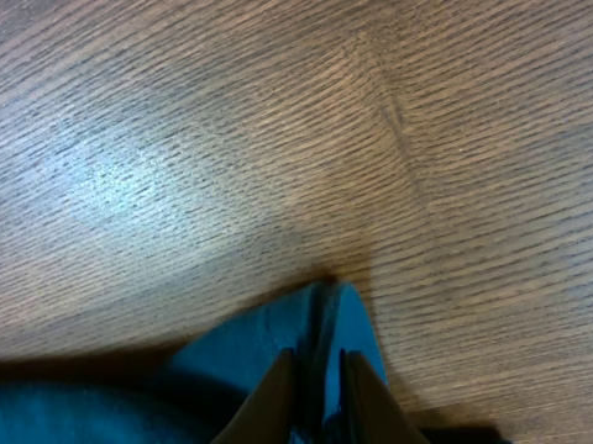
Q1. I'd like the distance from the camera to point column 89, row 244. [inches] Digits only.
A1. 6.4

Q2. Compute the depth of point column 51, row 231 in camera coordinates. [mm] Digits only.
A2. 163

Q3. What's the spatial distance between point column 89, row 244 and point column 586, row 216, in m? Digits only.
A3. 0.176

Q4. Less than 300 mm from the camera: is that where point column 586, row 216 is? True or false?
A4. True

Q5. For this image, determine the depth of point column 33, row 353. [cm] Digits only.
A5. 18.9

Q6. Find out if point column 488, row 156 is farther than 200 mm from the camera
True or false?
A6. False

